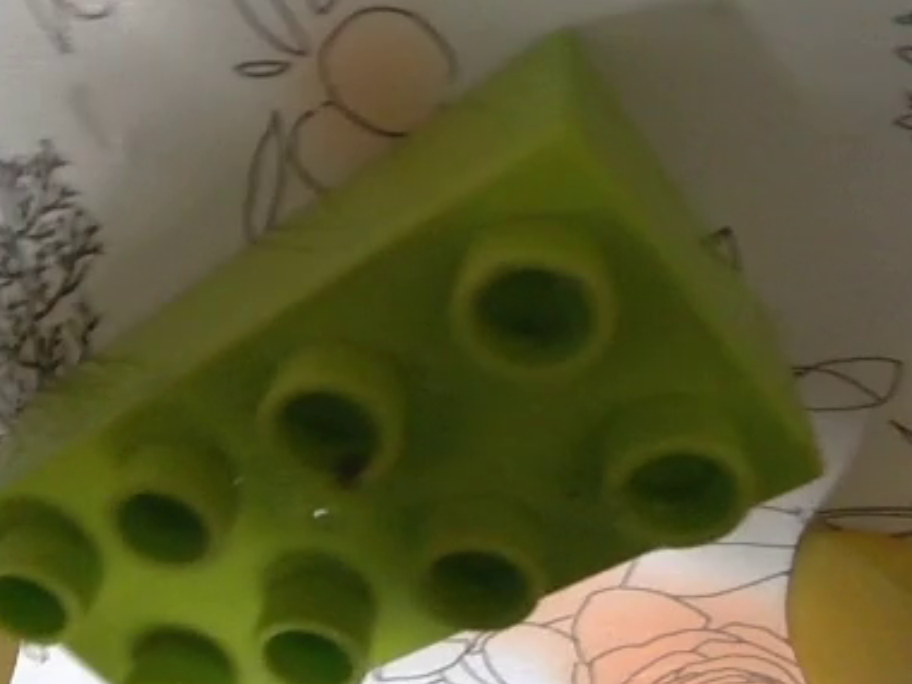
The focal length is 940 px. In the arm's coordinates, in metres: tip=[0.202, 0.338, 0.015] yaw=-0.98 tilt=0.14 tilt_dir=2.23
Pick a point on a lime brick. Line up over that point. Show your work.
Lime brick: at (483, 382)
Going straight down, the gripper lands at: (414, 553)
Gap right in the image ≈ 0.006 m
Gap up in the image ≈ 0.037 m
Image right, in the arm's axes = (cos(yaw), sin(yaw)) = (cos(-0.98), sin(-0.98)) = (0.557, -0.830)
Image up, in the arm's axes = (-sin(yaw), cos(yaw)) = (0.830, 0.557)
Move = gap right * image right + gap up * image up = 0.006 * (0.557, -0.830) + 0.037 * (0.830, 0.557) = (0.034, 0.016) m
New position = tip + move = (0.202, 0.338) + (0.034, 0.016) = (0.236, 0.354) m
Distance to move = sqrt(0.034^2 + 0.016^2) = 0.038 m
Lined up before the move (within 0.02 m)? 0.038 >= 0.02, so no
